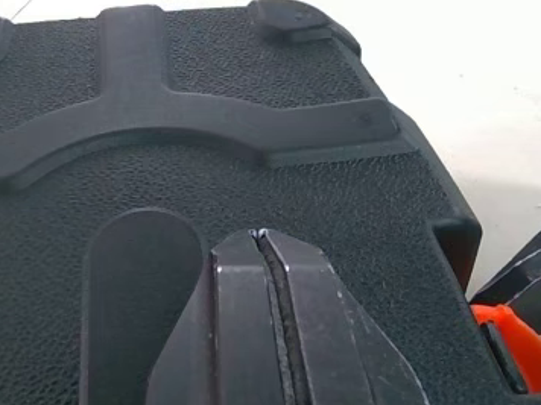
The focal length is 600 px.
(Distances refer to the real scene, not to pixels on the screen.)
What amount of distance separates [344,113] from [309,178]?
21mm

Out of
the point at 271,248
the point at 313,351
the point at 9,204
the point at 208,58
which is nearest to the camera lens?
the point at 313,351

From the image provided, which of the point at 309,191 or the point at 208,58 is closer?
the point at 309,191

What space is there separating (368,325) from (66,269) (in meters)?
0.058

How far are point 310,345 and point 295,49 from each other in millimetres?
107

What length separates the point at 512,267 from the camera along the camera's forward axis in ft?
0.500

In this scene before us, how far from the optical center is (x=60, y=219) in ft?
0.368

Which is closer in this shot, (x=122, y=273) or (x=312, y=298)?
(x=312, y=298)

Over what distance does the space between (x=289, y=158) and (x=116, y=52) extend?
0.057m

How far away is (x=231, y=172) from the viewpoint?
122mm

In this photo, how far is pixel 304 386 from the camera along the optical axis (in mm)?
61

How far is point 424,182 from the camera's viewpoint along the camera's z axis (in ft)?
0.407

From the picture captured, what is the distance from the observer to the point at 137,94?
0.135m

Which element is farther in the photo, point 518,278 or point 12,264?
point 518,278

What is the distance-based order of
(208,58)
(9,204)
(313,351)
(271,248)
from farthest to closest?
(208,58) → (9,204) → (271,248) → (313,351)

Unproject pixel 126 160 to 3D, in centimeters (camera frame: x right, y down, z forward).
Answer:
(-3.0, -0.9, 12.3)

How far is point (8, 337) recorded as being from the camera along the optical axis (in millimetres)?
96

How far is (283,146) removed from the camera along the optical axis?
0.408 feet

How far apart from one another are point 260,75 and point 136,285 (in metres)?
0.067

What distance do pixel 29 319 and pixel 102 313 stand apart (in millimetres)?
13

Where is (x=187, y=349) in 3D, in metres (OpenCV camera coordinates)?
(-0.009, 0.017, 0.066)

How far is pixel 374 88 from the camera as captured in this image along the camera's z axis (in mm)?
147

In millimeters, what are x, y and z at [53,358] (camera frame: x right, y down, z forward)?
(-35, 25, 93)
